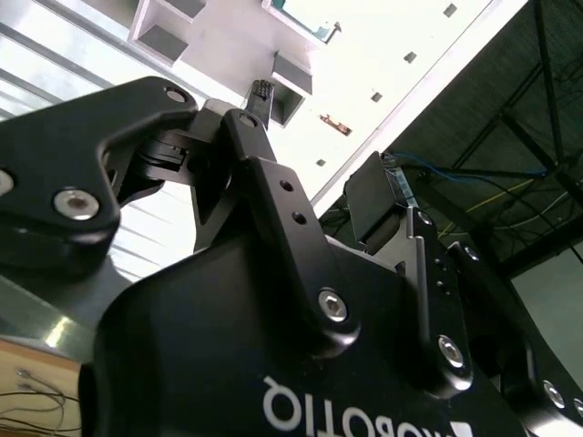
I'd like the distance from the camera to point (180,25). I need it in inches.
Depth: 10.7 in.
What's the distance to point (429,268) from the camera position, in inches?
Maybe 3.9 in.
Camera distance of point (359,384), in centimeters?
6.9 cm from the camera.
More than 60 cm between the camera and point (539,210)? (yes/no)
Yes.
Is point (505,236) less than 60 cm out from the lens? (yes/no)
No.
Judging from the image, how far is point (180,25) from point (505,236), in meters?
Just about 1.604 m.
